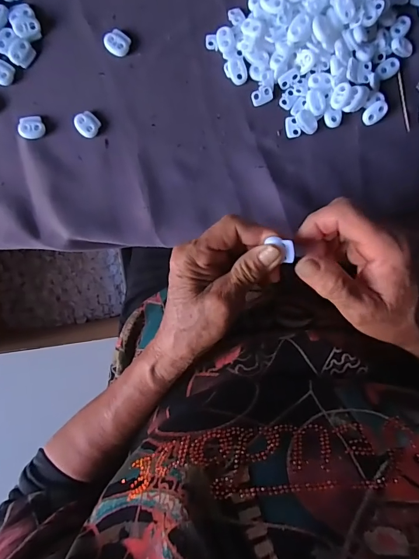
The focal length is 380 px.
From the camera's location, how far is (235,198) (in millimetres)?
335

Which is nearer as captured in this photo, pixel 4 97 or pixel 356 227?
pixel 356 227

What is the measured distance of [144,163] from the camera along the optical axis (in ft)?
1.091

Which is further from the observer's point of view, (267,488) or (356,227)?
(356,227)

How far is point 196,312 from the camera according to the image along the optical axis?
0.821 ft

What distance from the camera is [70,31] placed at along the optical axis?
1.080 feet

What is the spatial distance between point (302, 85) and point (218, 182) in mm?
113

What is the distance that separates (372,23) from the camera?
1.029ft

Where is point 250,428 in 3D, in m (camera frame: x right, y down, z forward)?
(0.024, 0.087, 0.220)

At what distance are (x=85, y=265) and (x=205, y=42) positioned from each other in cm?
58.9

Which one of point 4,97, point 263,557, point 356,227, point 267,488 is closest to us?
point 263,557

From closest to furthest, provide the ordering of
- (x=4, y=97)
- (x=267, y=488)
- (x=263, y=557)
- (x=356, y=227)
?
1. (x=263, y=557)
2. (x=267, y=488)
3. (x=356, y=227)
4. (x=4, y=97)

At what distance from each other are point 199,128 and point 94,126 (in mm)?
92

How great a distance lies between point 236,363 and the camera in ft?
0.880

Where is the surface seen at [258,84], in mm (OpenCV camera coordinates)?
(43, -171, 329)

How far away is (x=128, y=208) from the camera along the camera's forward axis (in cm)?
33.2

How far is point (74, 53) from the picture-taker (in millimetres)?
330

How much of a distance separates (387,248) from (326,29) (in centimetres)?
19.8

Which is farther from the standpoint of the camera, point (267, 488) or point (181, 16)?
point (181, 16)

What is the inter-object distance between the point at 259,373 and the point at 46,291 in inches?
26.73

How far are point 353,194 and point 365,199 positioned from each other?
11mm

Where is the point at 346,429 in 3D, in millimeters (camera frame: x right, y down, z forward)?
(80, 88, 219)

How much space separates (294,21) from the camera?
308mm
